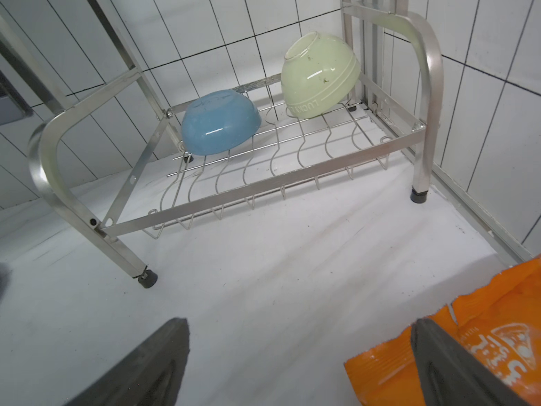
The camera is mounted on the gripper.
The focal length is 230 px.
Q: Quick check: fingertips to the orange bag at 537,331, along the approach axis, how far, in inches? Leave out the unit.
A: 1.2
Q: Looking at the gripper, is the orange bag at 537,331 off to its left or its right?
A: right
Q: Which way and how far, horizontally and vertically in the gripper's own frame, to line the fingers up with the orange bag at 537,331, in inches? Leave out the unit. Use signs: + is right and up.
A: [5.5, -1.6]
